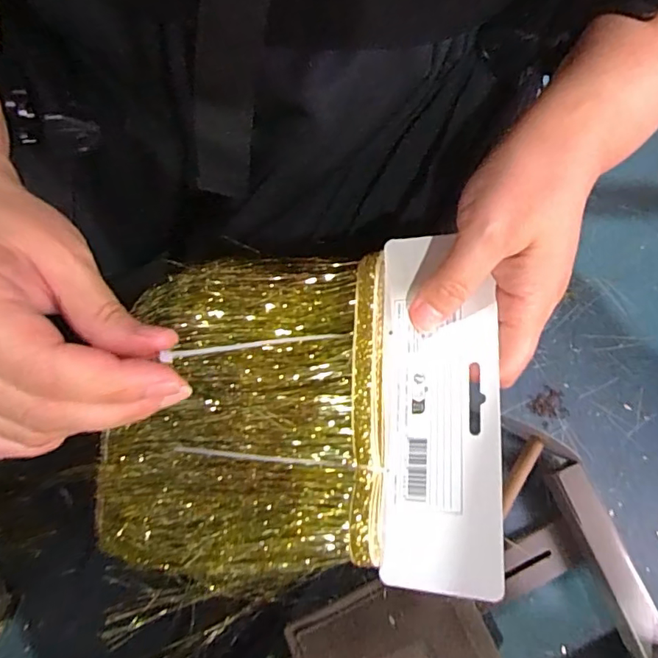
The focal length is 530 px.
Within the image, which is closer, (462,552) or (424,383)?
(462,552)

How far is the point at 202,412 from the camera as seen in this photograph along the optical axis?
0.277 m

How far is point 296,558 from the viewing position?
255 mm

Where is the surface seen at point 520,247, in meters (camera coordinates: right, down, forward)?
(0.082, -0.035, 0.225)

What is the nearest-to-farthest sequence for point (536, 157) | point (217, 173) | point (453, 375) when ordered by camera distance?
point (536, 157), point (453, 375), point (217, 173)

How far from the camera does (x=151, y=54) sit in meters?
0.269

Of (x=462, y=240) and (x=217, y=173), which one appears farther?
(x=217, y=173)

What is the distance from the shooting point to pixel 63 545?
84.9 centimetres

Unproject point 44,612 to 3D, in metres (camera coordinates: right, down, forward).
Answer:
(-0.444, 0.443, 0.823)

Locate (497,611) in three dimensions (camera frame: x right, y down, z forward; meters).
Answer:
(0.267, 0.446, 0.834)

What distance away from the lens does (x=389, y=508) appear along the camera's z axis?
0.798ft

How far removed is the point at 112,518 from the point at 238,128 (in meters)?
0.228

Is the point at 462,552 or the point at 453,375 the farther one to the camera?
the point at 453,375

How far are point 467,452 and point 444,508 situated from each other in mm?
27

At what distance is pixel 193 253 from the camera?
1.130 ft

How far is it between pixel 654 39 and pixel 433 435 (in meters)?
0.195

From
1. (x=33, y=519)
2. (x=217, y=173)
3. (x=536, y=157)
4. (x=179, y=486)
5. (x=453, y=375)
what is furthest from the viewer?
(x=33, y=519)

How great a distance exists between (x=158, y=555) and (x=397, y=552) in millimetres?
131

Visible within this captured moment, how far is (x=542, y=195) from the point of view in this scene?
221 mm

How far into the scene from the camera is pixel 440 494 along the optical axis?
235 mm

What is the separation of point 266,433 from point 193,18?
202mm

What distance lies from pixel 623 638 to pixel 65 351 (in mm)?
925

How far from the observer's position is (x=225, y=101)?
27.3cm
